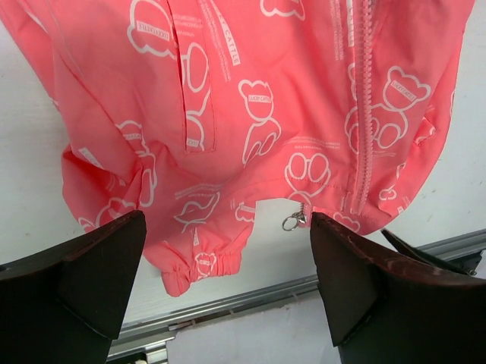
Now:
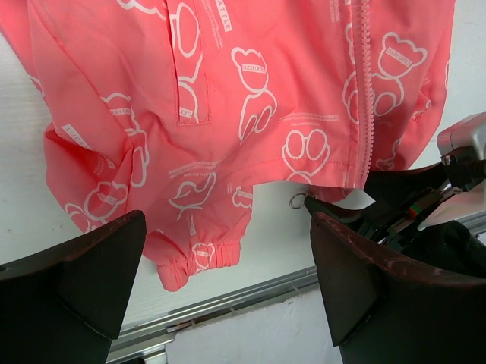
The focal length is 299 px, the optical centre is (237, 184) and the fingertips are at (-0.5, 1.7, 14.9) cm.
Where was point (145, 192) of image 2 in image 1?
[152, 210]
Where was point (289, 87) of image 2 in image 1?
[294, 113]
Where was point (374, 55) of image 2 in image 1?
[379, 86]
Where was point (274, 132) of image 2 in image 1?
[278, 154]
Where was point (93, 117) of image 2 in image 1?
[107, 141]
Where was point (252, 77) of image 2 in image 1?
[258, 107]
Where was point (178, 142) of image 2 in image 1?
[185, 168]
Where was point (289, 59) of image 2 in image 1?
[295, 87]
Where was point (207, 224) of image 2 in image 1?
[210, 236]
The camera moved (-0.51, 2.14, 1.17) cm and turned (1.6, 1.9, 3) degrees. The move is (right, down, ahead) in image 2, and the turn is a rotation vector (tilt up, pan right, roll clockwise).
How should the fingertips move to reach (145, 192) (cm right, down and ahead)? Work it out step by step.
In image 1: (152, 210)
Lens distortion: small
With the camera's turn undone = (152, 210) rotated by (-1.6, -1.9, -3) degrees = (143, 223)
Shift in y = 223 - 192 = 31 px
Pixels from centre = 223 - 184 = 39 px
Depth = (focal length * move down - pixels from centre * move ahead) / shift = (299 * 2.14 - 39 * 1.17) / 31 = (639.86 - 45.63) / 31 = 594.23 / 31 = 19.2 cm
Right of the camera = (x - centre x) * depth / focal length = (145 - 237) * 19.2 / 299 = -5.9 cm
Down from the camera = (y - centre y) * depth / focal length = (192 - 184) * 19.2 / 299 = 0.5 cm
Offset = (right, down, depth) - fingertips = (-5.9, 0.5, 19.2) - (-0.5, 1.7, 14.9) = (-5.4, -1.2, 4.3) cm
Is that point where the fingertips would close? no
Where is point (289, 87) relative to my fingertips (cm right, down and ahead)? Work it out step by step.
In image 1: (294, 113)
Lens distortion: small
With the camera's turn undone = (294, 113) rotated by (-1.6, -1.9, -3) degrees = (280, 120)
Shift in y = 120 - 87 = 33 px
Pixels from centre = 120 - 184 = -64 px
Depth = (focal length * move down - pixels from centre * move ahead) / shift = (299 * 2.14 - (-64) * 1.17) / 33 = (639.86 - (-74.88)) / 33 = 714.74 / 33 = 21.7 cm
Right of the camera = (x - centre x) * depth / focal length = (289 - 237) * 21.7 / 299 = 3.8 cm
Down from the camera = (y - centre y) * depth / focal length = (87 - 184) * 21.7 / 299 = -7.0 cm
Offset = (right, down, depth) - fingertips = (3.8, -7.0, 21.7) - (-0.5, 1.7, 14.9) = (4.3, -8.7, 6.8) cm
Is that point where the fingertips would close? no
